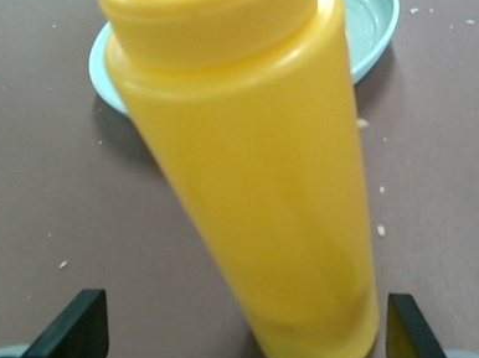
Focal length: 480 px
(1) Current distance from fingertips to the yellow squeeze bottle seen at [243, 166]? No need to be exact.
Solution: Around 9 cm to the yellow squeeze bottle seen at [243, 166].
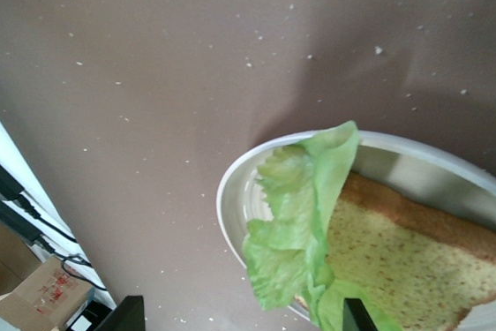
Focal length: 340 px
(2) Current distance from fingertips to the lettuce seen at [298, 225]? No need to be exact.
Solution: Around 5 cm to the lettuce seen at [298, 225].
